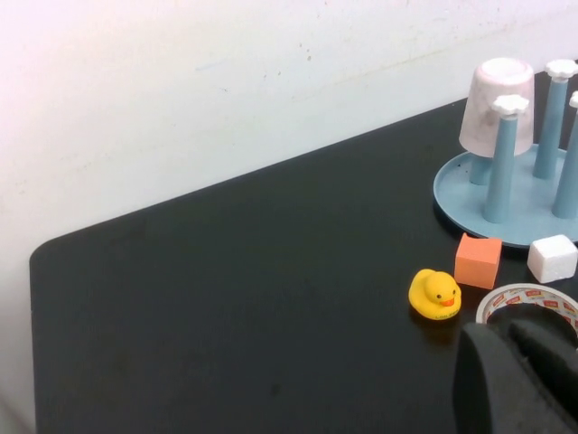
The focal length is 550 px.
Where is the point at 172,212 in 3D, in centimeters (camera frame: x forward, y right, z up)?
(68.1, -14.7, 1.2)

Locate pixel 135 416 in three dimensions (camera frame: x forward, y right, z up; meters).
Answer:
(0.462, -0.129, -0.162)

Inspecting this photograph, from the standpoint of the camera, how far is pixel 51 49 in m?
0.557

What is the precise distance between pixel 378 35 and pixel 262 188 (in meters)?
0.252

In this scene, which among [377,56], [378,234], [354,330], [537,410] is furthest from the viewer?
[377,56]

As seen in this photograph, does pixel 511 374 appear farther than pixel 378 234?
No

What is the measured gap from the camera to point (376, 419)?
437 mm

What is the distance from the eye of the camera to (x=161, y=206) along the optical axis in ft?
2.275

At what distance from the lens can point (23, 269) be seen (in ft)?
2.194

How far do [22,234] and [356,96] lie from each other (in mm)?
457

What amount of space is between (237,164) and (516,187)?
0.345 m

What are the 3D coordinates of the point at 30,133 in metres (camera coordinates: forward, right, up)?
(0.590, -0.278, 0.095)

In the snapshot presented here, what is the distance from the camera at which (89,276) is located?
1.988 feet

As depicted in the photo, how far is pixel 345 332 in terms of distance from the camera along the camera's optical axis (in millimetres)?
507

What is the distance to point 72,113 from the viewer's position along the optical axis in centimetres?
59.9

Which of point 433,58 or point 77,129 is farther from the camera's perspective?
point 433,58

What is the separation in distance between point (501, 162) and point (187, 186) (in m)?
0.379

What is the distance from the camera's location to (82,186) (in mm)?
647

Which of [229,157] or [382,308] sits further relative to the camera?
[229,157]

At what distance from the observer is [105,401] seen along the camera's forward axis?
47.7 centimetres

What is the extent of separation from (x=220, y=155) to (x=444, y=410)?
0.417 metres

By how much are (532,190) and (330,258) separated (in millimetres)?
257

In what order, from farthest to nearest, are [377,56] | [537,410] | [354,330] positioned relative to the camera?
[377,56] > [354,330] > [537,410]
